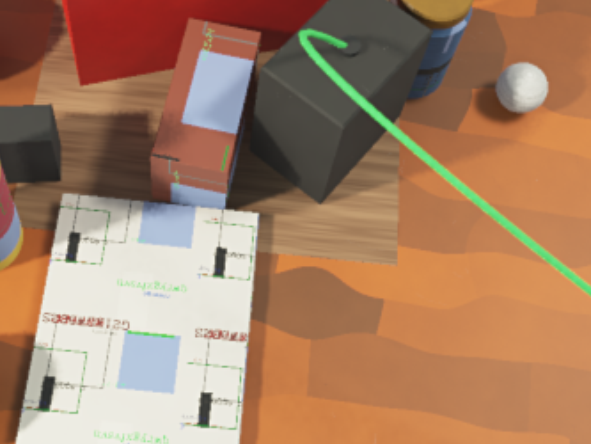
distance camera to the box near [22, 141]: 0.743 m
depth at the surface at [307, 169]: 0.791 m
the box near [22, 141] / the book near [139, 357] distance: 0.184 m
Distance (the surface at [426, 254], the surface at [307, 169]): 0.120 m
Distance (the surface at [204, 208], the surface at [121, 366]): 0.142 m
